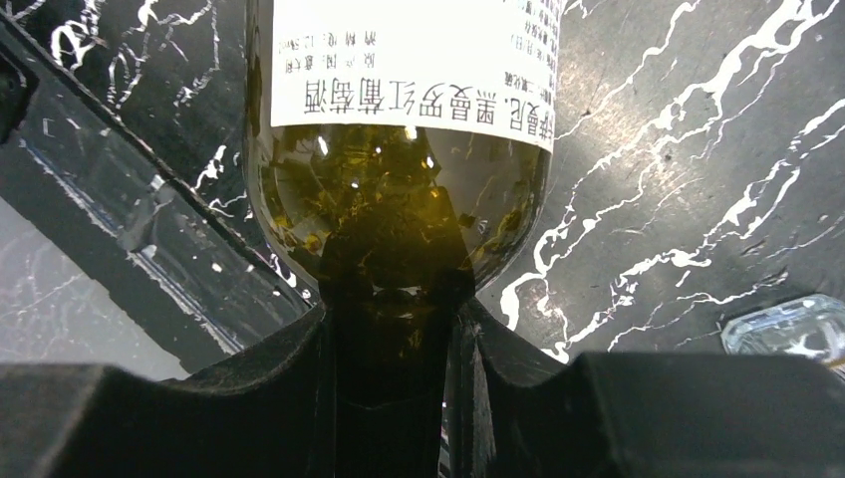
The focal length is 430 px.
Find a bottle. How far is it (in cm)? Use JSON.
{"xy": [397, 143], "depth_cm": 7.5}
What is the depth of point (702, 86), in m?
0.23
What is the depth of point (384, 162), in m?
0.08
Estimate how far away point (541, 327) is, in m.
0.28
